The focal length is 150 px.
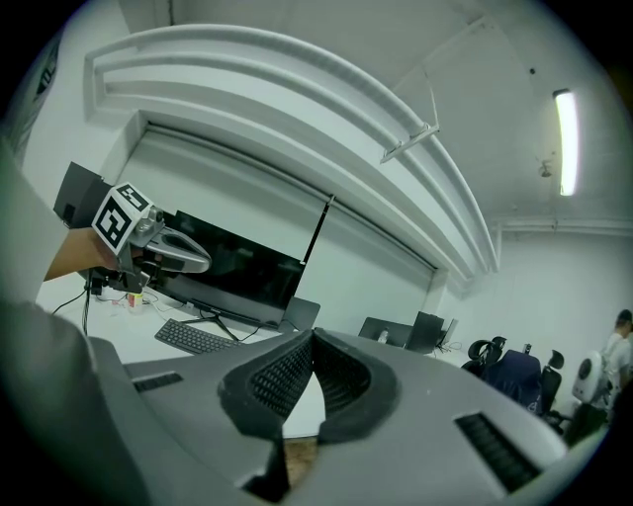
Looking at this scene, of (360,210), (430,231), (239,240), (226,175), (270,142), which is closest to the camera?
(239,240)

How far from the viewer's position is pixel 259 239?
100.5 centimetres

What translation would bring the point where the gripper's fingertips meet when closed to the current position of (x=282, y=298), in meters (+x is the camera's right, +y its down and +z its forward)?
(-0.151, 0.153, 0.570)

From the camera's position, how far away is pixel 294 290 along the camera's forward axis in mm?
711

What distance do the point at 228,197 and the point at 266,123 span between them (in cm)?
56.0

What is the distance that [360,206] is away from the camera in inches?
44.06

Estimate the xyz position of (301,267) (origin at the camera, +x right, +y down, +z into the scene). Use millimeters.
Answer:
(-69, 56, 688)

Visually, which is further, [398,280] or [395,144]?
[398,280]

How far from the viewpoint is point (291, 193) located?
1054 mm

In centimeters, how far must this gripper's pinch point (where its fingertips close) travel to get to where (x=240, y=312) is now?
64.8

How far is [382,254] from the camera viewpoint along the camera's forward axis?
1.38 meters

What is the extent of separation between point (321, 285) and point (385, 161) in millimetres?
993

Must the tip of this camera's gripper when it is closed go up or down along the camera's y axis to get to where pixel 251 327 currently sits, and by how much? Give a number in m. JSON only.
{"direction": "down", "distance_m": 0.358}

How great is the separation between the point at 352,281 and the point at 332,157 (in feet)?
3.28

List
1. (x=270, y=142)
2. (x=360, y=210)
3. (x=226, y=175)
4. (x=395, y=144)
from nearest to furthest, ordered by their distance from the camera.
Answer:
(x=395, y=144) < (x=270, y=142) < (x=226, y=175) < (x=360, y=210)

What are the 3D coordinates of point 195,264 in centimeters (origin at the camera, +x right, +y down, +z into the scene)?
(-19.0, 1.4, 19.8)

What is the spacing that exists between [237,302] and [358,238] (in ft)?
3.43

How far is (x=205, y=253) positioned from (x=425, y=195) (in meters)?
1.57

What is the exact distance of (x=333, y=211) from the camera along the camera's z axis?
1180 millimetres

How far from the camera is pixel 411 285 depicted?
5.182 ft

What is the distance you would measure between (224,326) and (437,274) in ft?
7.70

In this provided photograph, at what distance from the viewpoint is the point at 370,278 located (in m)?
1.35

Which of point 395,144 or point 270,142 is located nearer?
point 395,144

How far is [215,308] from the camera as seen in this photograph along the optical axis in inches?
22.65

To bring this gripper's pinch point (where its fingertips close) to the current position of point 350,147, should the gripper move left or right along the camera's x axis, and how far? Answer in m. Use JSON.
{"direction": "right", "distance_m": 0.235}

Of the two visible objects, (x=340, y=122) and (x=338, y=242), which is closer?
(x=340, y=122)

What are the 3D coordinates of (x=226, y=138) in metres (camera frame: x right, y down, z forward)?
(-0.598, -0.784, 0.763)
